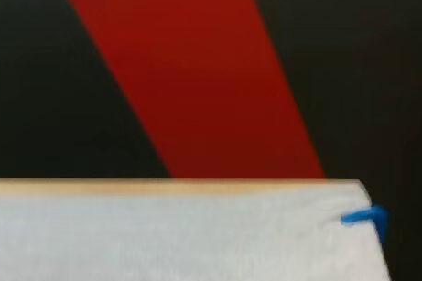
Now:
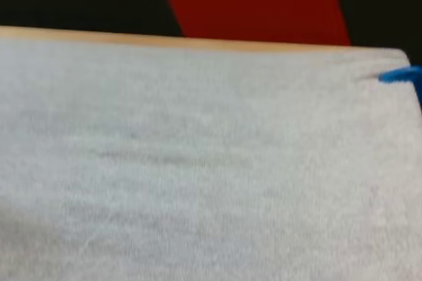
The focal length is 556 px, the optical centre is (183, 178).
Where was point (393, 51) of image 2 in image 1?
[352, 186]
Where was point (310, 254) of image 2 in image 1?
out of view
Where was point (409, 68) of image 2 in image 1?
[369, 209]
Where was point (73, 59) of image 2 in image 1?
[54, 217]
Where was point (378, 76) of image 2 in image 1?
[340, 218]
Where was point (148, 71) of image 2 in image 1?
[127, 227]
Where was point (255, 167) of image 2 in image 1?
out of view
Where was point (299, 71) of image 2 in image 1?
[268, 217]
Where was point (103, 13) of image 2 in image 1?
[77, 132]
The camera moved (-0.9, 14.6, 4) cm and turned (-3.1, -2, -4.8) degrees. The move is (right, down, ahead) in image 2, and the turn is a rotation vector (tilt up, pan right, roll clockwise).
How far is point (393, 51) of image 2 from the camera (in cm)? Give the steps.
In image 1: (352, 186)
Lens distortion: small
Without the rotation = (352, 186) rotated by (3.1, 2, 4.8) degrees = (373, 171)
Shift in y = 171 − 51 = 120 px
Pixels from centre = 171 − 178 = -7 px
Depth = (focal length × move down − pixels from centre × move ahead) ÷ shift = (556 × 14.6 − (-7) × 4) ÷ 120 = (8117.6 − (-28)) ÷ 120 = 8145.6 ÷ 120 = 67.9 cm
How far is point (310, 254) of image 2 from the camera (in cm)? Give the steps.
In image 1: out of view, so can't triangulate
Depth ≈ 43.9 cm
